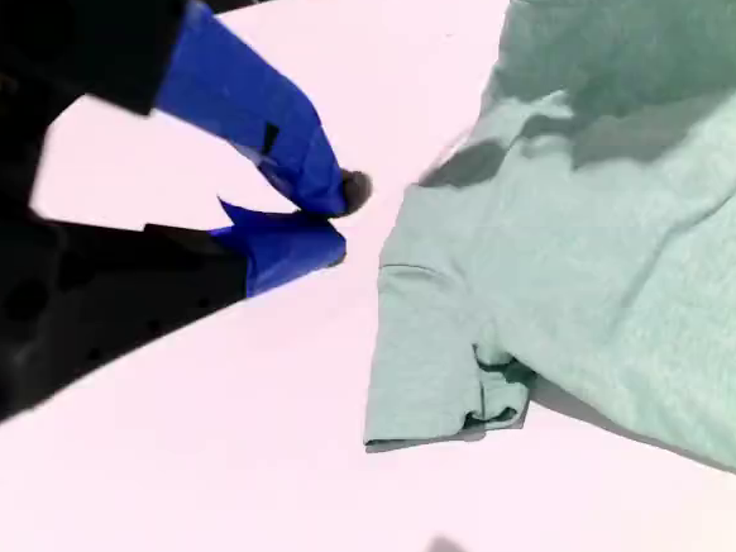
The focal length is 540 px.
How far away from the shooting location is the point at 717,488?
14.0 cm

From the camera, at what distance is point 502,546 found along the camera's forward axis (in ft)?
0.537

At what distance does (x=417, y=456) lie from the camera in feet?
0.624

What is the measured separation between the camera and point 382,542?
184 millimetres
